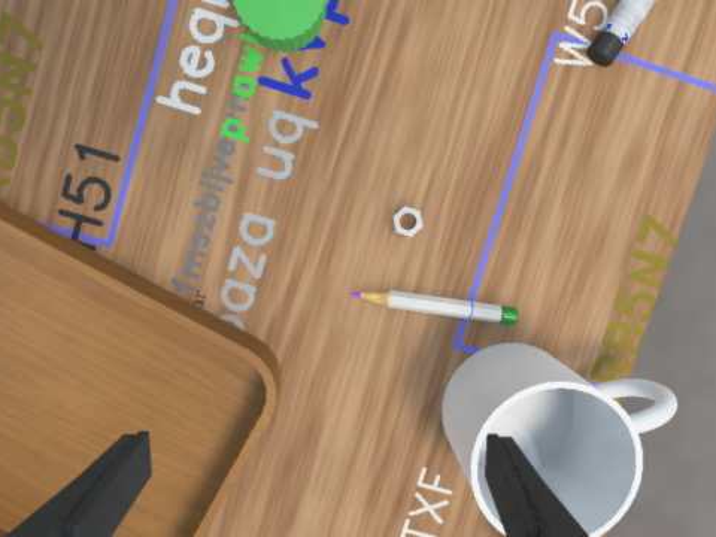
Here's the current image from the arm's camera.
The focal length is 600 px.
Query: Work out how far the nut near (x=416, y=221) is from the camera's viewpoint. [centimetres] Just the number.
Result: 35.5
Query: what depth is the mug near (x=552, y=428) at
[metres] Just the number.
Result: 0.375
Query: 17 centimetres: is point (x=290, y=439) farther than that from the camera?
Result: Yes
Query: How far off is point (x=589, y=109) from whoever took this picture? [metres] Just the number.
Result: 0.360
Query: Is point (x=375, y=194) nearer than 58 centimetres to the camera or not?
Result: Yes
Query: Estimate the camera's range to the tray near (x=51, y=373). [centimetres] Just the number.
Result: 36.3
